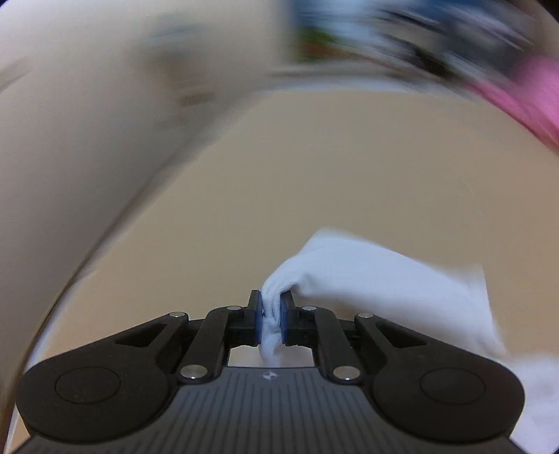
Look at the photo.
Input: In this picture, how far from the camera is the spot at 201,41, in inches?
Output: 49.6 inches from the camera.
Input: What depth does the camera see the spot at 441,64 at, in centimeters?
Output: Approximately 123.0 centimeters.
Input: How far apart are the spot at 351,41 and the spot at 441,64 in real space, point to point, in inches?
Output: Best guess: 30.5 inches.
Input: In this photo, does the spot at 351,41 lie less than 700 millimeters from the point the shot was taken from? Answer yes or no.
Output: No.
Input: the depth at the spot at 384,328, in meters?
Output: Roughly 0.089 meters.
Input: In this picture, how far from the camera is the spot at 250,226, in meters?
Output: Looks like 0.390 meters.
